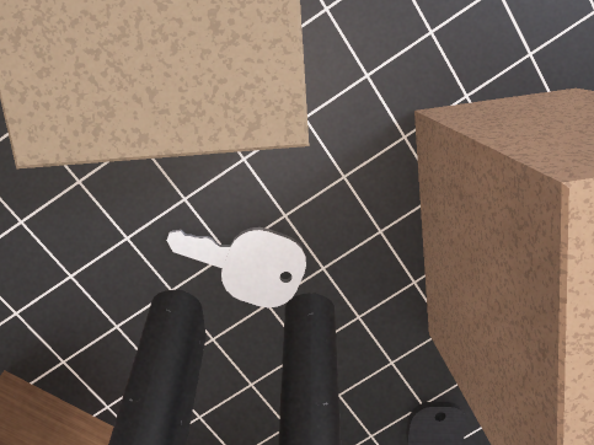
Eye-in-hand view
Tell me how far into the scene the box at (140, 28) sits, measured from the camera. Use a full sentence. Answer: In camera coordinates, the box at (140, 28) has a depth of 109 millimeters.
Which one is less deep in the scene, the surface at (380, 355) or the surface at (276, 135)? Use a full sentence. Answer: Weighing the surface at (380, 355) against the surface at (276, 135) for camera distance, the nearer is the surface at (276, 135).
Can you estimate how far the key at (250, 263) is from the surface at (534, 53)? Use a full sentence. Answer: Measured in 3D, the distance from the surface at (534, 53) to the key at (250, 263) is 108 millimeters.
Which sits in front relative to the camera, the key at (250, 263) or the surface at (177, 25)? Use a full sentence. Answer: From the camera's viewpoint, the closer of the key at (250, 263) and the surface at (177, 25) is the surface at (177, 25).
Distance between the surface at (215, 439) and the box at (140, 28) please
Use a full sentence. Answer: The distance from the surface at (215, 439) to the box at (140, 28) is 147 millimeters.
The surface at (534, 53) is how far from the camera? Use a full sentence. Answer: The surface at (534, 53) appears at a camera distance of 159 millimeters.
